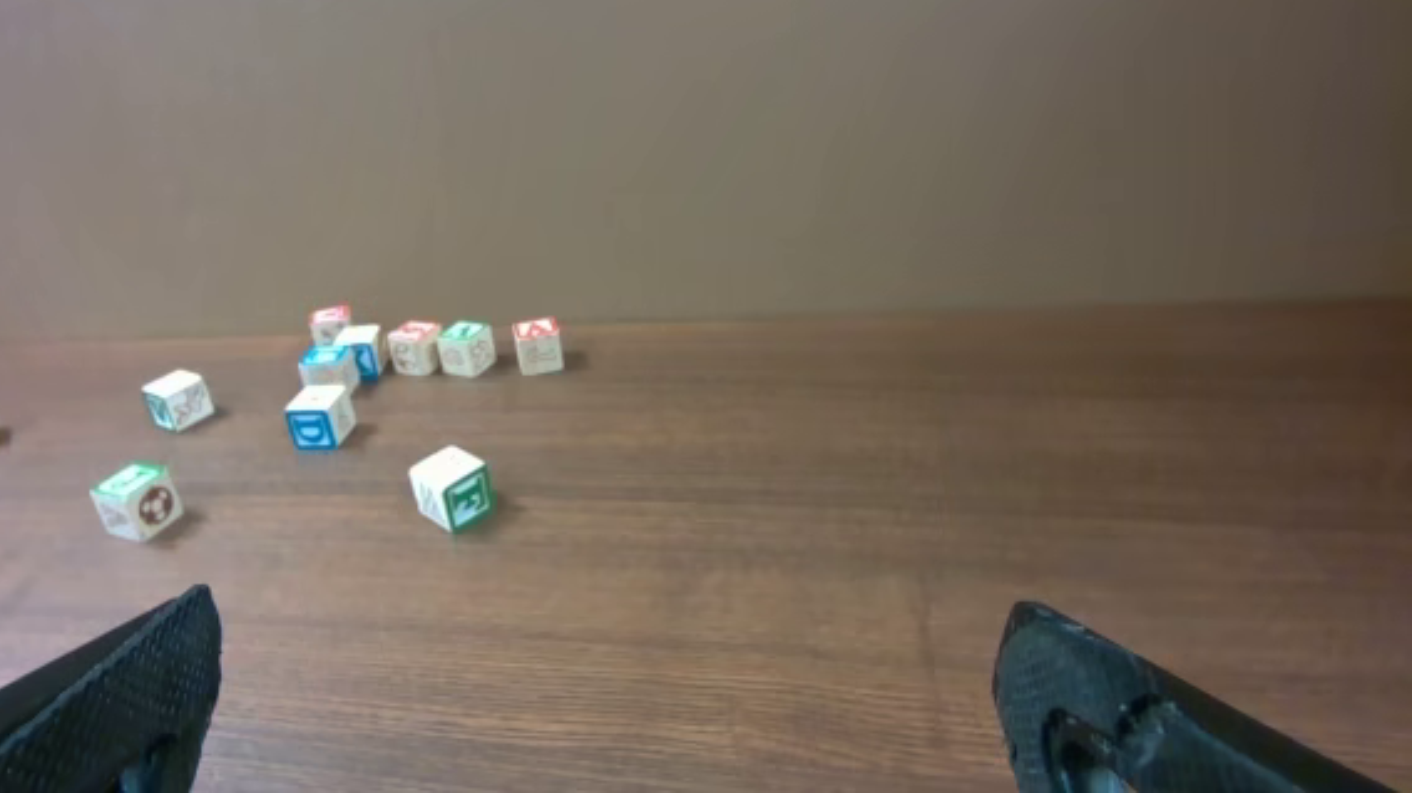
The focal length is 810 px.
Is the green-lettered cube at pixel (453, 490) small enough across to fit a 2 centimetres opening?
(a) No
(b) Yes
Answer:
a
Depth to the green-lettered cube at pixel (453, 490), please.
(a) 19.1 centimetres
(b) 41.3 centimetres
(c) 89.3 centimetres
Answer:
b
